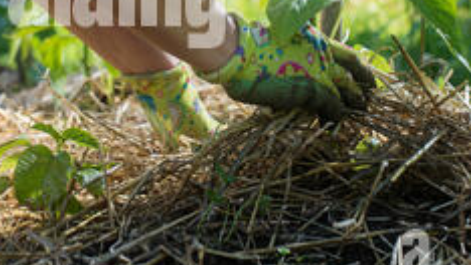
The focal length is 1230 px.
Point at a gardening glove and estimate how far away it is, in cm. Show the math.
Location: (294, 71)
Endpoints: (200, 73), (373, 85)
Apparent span = √((373 − 200)² + (85 − 73)²) = 173 px
Physical span ≈ 16.4 cm
Depth = focal length × physical span / apparent span = 1230 × 16.4 / 173 = 116.6 cm
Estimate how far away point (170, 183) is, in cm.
117.8
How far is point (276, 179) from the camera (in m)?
1.140
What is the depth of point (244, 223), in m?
1.099
